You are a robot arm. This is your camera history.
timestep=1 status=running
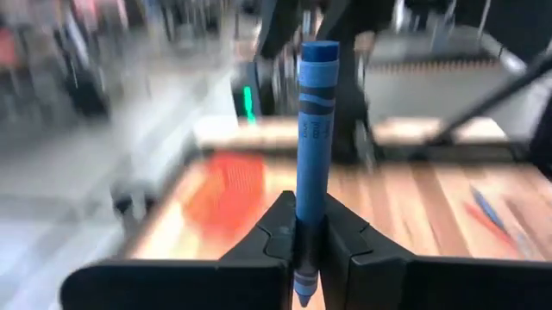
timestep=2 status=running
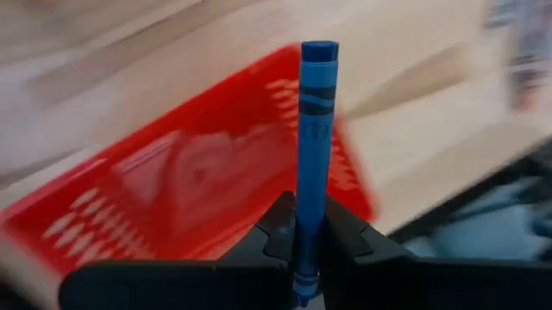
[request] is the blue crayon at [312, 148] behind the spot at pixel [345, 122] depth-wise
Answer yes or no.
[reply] no
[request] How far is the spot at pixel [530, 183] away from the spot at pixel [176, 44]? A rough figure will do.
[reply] 1 foot
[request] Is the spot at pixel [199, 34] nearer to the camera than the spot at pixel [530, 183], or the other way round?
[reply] the spot at pixel [199, 34]
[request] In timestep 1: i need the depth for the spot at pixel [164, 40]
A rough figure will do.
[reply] 17 feet
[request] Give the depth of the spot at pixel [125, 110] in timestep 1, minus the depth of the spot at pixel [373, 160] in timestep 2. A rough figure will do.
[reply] 10 feet
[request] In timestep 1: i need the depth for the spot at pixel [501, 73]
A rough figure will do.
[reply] 10 feet
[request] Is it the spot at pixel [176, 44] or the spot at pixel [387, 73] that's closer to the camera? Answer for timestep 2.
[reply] the spot at pixel [176, 44]
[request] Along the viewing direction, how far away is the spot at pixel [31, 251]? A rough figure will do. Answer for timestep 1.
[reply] 6 feet
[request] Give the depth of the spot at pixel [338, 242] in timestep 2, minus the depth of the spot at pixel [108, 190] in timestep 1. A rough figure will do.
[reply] -7 feet
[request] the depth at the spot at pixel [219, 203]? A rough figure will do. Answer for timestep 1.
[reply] 2 feet
